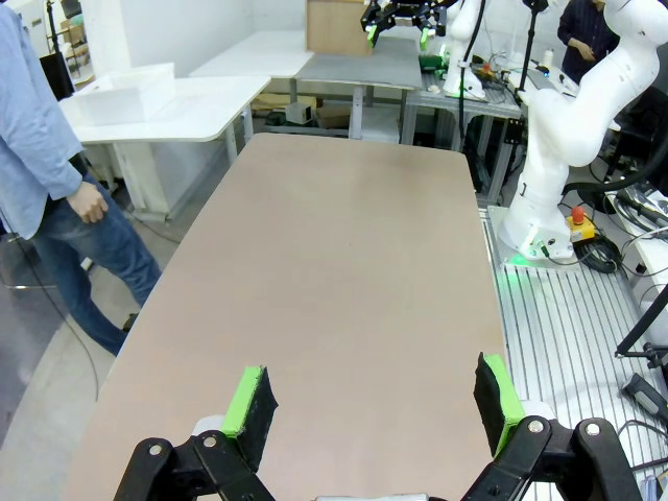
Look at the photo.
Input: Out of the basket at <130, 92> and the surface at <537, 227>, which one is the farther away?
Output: I think the basket at <130, 92>.
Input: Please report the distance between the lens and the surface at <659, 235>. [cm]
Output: That's 79.8 cm.
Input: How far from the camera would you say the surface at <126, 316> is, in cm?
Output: Its depth is about 162.6 cm.
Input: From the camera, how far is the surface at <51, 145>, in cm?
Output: I'd say 67.4 cm.
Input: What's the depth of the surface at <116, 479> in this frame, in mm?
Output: It's 375 mm away.
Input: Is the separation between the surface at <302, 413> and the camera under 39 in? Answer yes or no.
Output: yes
